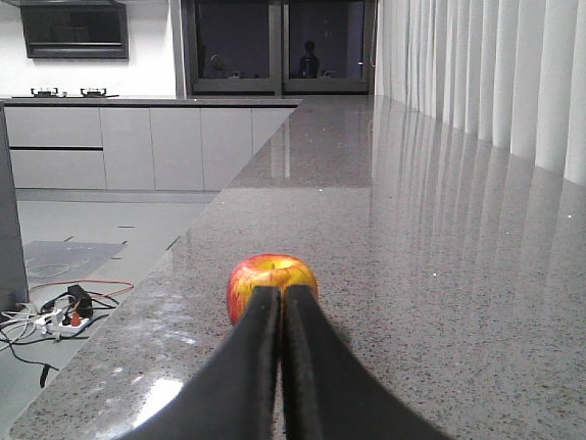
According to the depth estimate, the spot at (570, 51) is forty inches from the camera.
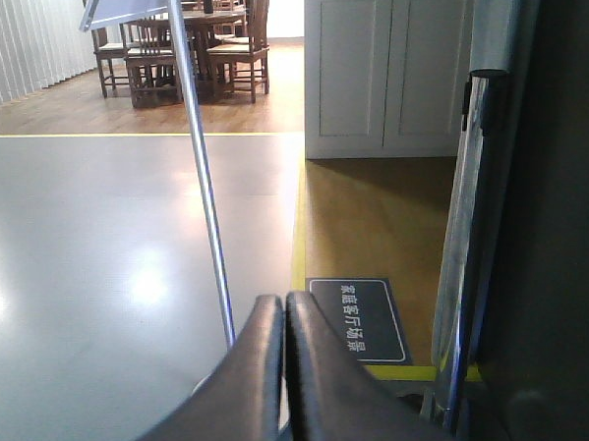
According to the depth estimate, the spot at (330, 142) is one hundred seventeen inches from the camera.
